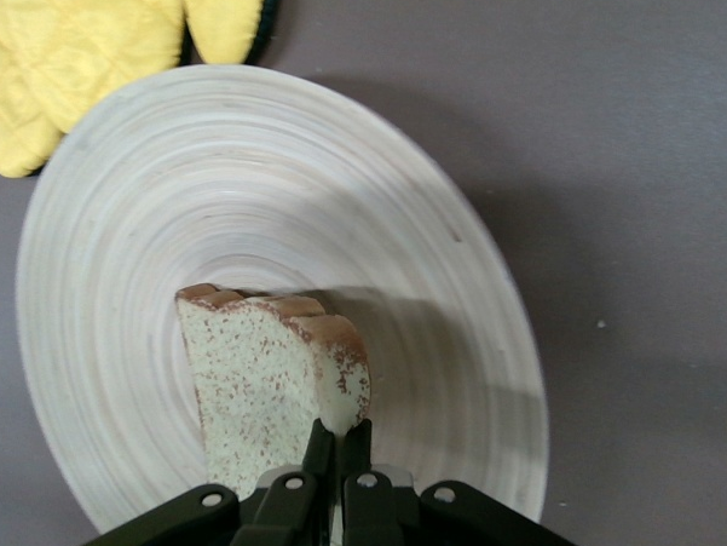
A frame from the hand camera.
How far does the plate @ (x=382, y=213) lie from the point of view of this shot? Answer: Close to 0.190 meters.
distance camera the toast @ (x=255, y=369) Answer: About 0.187 meters from the camera.
Find the real distance, not the image one, between the toast @ (x=255, y=369) and point (x=594, y=68). Answer: Roughly 0.176 meters.
Which object, point (x=490, y=506) or point (x=148, y=121), has more distance to the camera? Answer: Farther: point (x=148, y=121)
Say the depth of point (x=639, y=234). Answer: It's roughly 0.181 meters from the lens.
How much distance separates the camera from point (x=421, y=380)? Answer: It's 0.206 meters away.
Which of point (x=623, y=166) or point (x=178, y=168) is the shorter distance from the camera? Answer: That would be point (x=623, y=166).
